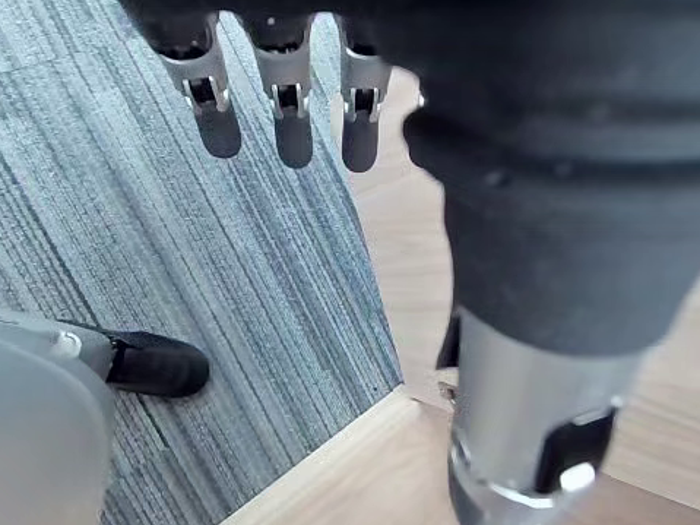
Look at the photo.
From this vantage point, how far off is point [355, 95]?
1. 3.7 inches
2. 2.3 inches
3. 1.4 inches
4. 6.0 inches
4
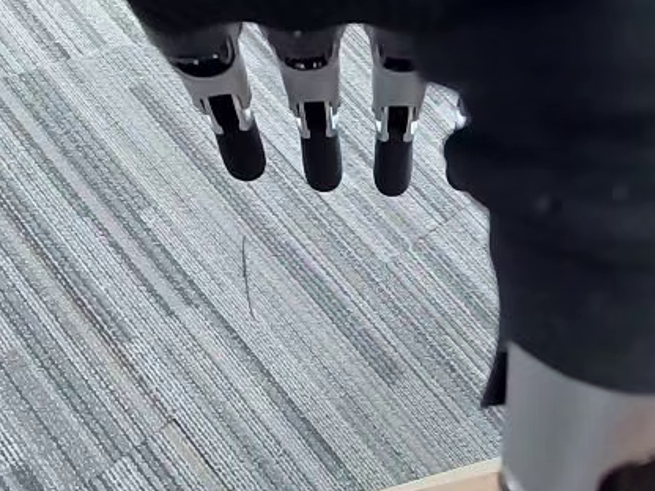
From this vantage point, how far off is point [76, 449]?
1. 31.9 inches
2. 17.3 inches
2
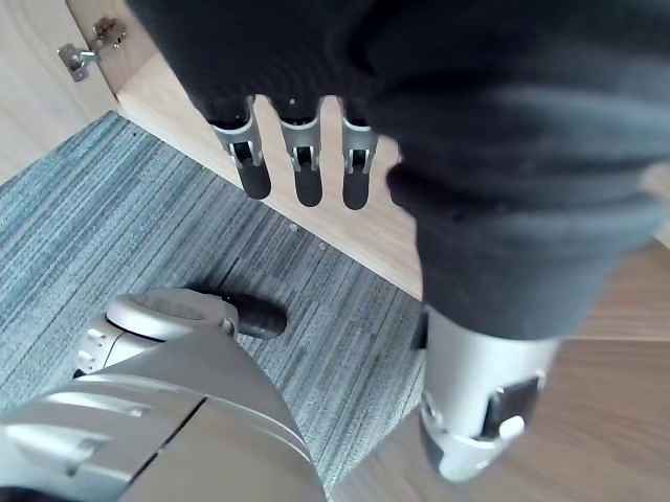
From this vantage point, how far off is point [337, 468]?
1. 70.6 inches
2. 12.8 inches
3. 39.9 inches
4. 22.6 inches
4
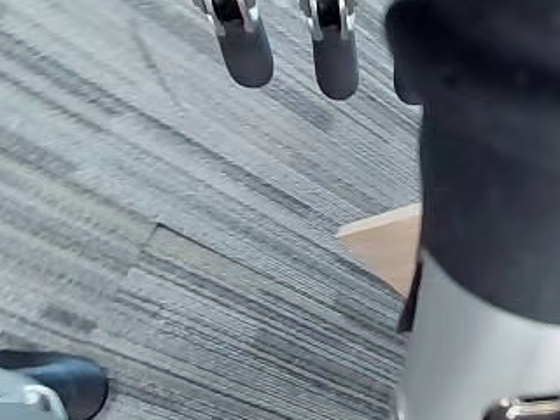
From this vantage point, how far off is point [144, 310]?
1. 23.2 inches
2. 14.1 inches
1
